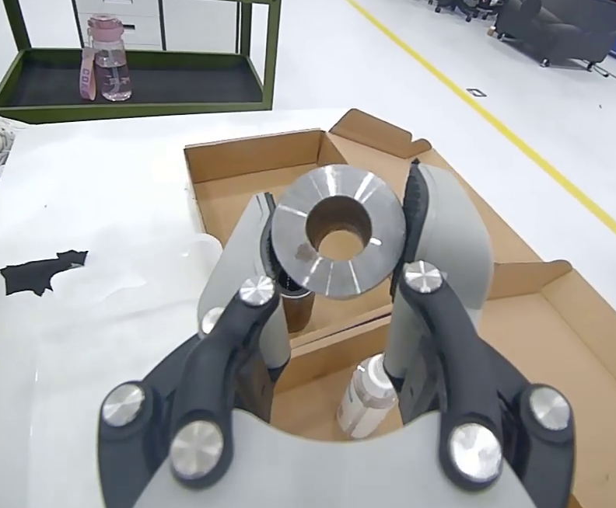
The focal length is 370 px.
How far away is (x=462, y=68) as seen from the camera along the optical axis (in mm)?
2642

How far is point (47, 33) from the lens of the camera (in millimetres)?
2050

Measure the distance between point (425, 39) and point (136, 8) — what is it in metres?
2.394

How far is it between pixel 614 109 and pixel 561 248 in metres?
2.276

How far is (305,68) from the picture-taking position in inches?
86.23

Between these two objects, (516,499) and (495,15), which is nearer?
(516,499)

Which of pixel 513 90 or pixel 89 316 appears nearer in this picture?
pixel 89 316

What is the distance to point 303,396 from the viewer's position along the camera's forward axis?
392 millimetres

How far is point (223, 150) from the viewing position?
0.536 m

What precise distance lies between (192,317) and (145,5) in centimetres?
184.5

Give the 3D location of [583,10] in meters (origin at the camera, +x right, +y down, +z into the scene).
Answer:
(2.423, -2.131, 2.698)

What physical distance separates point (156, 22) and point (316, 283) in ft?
6.874

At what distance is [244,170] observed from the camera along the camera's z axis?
57.7 centimetres

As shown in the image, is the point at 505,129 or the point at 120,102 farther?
the point at 505,129

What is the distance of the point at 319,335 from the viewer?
0.361 metres

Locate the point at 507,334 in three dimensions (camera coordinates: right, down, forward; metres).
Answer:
(0.216, 0.092, 0.402)

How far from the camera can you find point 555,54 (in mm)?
2989
